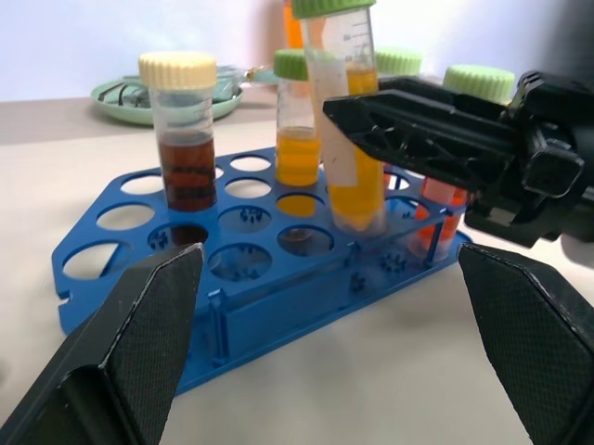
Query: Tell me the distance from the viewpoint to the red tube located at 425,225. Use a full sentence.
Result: From the viewpoint of this photo, the red tube located at 425,225 is 8.0 inches away.
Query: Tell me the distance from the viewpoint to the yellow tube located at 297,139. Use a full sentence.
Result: From the viewpoint of this photo, the yellow tube located at 297,139 is 8.5 inches away.
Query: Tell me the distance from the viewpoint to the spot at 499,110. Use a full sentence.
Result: From the viewpoint of this photo, the spot at 499,110 is 6.4 inches away.
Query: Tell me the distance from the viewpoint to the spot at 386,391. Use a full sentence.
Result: From the viewpoint of this photo, the spot at 386,391 is 6.3 inches away.
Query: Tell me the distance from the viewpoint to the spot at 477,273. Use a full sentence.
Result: From the viewpoint of this photo, the spot at 477,273 is 3.6 inches away.
